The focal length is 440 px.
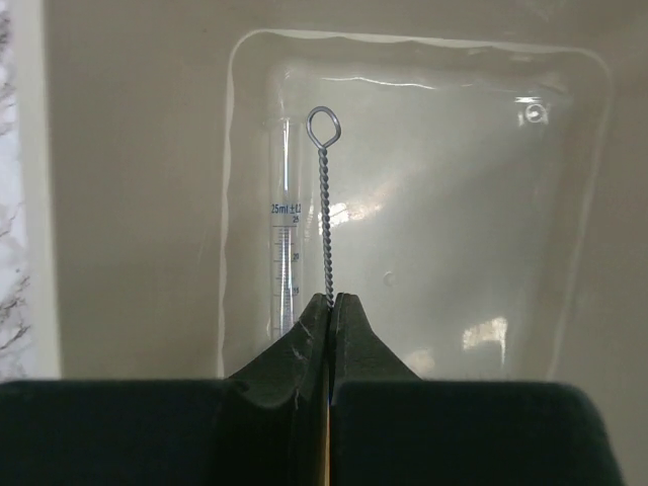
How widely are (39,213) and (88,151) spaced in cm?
2.5

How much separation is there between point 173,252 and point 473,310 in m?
0.167

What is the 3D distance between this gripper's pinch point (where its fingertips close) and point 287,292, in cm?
13.3

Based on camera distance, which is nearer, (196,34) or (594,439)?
(594,439)

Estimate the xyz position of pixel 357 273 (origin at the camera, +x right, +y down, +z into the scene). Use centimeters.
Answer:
(2.1, 1.9, 26.6)

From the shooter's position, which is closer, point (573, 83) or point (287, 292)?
point (573, 83)

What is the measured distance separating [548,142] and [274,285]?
0.178 meters

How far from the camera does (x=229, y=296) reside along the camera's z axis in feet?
0.833

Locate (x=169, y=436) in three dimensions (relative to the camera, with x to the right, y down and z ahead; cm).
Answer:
(-1.1, 1.4, 3.2)

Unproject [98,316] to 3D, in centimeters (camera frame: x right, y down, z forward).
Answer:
(-8.2, 2.7, 16.7)

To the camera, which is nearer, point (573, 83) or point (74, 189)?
point (74, 189)

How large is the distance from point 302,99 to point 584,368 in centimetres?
19.9

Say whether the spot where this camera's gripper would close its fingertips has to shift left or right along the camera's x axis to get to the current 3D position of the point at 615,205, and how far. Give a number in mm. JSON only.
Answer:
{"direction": "right", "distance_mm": 117}

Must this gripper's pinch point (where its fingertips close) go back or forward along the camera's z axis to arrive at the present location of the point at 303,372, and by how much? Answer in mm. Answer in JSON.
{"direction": "back", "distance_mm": 67}

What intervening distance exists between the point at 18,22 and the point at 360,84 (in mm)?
156

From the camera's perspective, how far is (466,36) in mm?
187

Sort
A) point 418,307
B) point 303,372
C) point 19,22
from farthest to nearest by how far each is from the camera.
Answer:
point 418,307 > point 19,22 > point 303,372

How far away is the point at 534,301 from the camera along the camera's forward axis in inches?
9.49

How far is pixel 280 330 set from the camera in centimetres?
28.6

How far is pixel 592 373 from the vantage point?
173mm

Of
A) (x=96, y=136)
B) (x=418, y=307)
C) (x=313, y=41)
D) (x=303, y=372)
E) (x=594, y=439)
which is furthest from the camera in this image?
(x=418, y=307)

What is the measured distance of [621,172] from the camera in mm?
170

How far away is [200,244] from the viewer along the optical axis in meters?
0.225

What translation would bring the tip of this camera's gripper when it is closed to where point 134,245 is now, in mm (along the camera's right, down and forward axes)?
(-80, -20, 31)

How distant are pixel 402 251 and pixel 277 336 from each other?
3.90 inches

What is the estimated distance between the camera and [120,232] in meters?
0.171

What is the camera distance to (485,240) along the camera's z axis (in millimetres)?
242
